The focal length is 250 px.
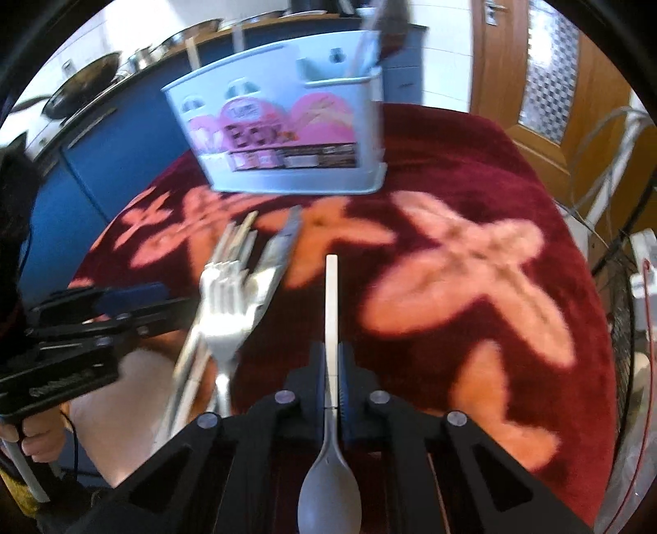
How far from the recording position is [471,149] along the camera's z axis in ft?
0.801

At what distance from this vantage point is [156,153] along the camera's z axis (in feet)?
1.592

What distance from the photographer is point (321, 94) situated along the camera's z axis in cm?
13.9

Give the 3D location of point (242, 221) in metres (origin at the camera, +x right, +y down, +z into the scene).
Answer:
(-0.072, -0.053, 0.196)

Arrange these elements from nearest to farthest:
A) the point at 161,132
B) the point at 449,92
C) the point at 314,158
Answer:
the point at 314,158 < the point at 161,132 < the point at 449,92

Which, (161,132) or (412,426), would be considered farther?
(161,132)

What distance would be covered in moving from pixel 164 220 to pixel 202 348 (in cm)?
18.1

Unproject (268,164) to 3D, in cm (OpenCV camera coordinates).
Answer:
(-5.5, -10.8, 20.4)

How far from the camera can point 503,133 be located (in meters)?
0.278

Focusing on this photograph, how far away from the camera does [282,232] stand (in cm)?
17.5

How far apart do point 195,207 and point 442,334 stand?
0.837ft

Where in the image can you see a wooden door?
[542,82]

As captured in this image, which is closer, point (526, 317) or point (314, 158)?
point (526, 317)

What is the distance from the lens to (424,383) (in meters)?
0.110

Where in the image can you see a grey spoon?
(331, 464)

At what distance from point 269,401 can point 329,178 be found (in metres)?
0.186

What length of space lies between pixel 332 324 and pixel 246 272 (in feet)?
0.232

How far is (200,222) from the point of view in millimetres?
210

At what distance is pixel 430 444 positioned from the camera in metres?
0.062
